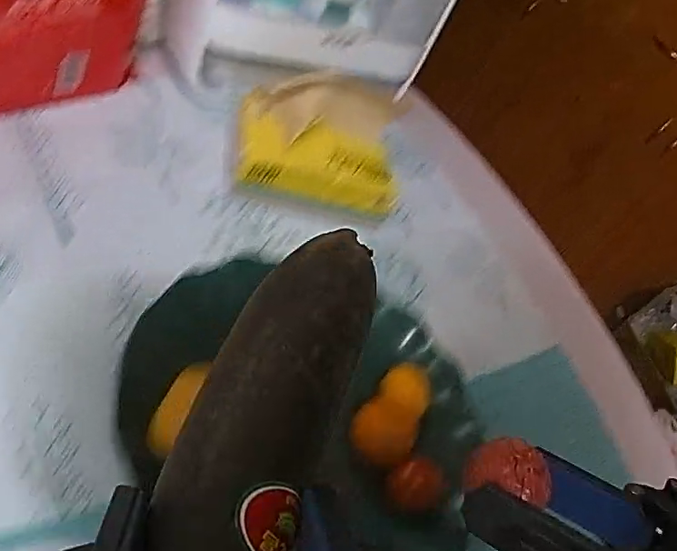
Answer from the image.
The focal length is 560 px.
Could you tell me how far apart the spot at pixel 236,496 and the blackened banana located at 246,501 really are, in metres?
0.002 metres

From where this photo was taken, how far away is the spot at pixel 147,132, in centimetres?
45.4 centimetres

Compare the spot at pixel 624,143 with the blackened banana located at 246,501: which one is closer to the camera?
The blackened banana located at 246,501

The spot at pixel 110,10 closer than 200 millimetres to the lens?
No

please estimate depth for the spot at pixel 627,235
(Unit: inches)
68.3 inches

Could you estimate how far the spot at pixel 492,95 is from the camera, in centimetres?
202.8 centimetres

